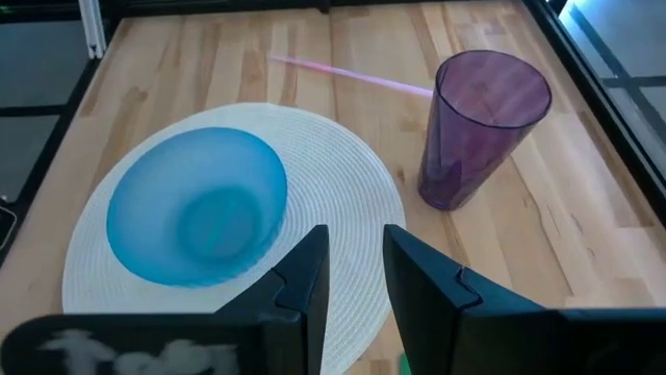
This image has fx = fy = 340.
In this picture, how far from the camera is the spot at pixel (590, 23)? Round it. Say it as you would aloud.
One hundred ninety-six centimetres
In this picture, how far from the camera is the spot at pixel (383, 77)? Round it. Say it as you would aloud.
Fifty centimetres
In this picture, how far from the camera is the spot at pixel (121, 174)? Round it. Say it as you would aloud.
Forty-two centimetres
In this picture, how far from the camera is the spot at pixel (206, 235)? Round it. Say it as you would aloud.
Thirty-seven centimetres
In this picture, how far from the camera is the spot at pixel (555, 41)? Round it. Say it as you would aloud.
Fifty-three centimetres
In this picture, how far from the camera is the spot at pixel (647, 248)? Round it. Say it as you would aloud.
Thirty-five centimetres
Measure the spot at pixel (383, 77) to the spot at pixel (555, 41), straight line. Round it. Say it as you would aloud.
Twenty-nine centimetres
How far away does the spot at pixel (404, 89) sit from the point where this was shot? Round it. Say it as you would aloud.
Forty-nine centimetres
